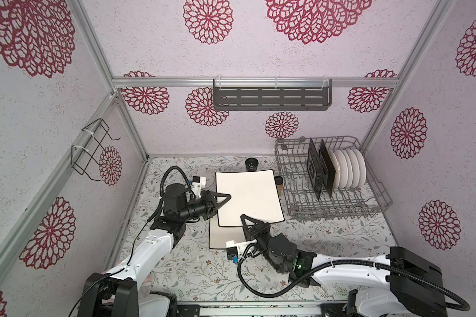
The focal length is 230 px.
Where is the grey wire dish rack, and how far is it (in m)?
(331, 178), 0.950 m
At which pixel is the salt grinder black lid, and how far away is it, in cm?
(250, 161), 104.4 cm
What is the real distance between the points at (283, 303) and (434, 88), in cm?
91.7
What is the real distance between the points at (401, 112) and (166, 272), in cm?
116.0
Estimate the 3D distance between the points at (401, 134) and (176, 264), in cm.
107.1
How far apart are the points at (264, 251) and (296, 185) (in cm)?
52.0
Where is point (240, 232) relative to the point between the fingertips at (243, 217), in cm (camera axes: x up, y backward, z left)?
-4.3, 3.0, 0.9
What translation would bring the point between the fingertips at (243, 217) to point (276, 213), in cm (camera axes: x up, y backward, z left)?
1.5, 1.1, -10.8
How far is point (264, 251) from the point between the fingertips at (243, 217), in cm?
14.3
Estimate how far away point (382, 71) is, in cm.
93.5
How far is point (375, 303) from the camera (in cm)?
56.4
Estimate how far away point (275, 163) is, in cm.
120.0
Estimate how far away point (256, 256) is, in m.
0.65
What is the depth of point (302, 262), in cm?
60.6
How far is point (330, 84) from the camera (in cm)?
92.4
